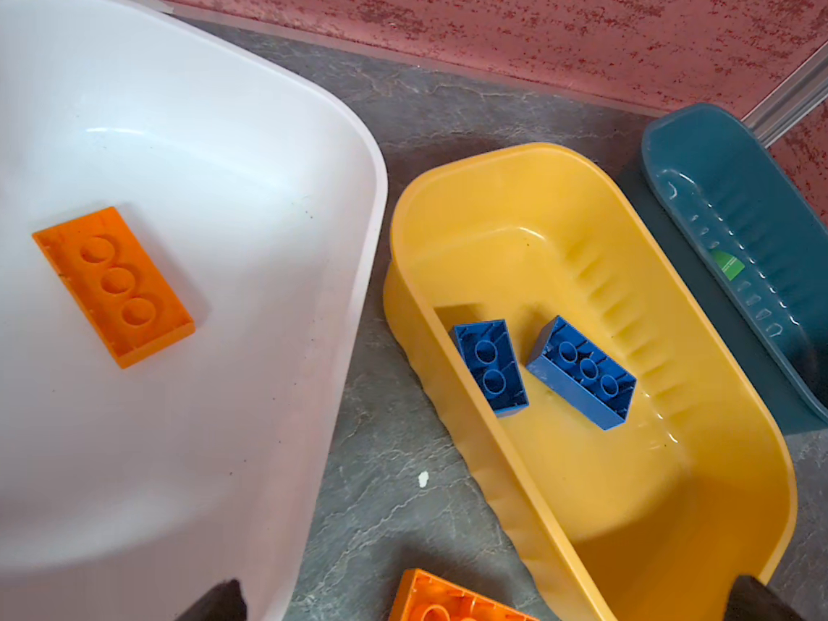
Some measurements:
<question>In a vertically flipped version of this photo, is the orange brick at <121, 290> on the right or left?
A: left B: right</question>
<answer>A</answer>
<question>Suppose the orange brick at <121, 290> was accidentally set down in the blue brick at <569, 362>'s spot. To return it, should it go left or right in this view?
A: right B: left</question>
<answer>B</answer>
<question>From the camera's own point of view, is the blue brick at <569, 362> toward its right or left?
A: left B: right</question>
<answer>B</answer>
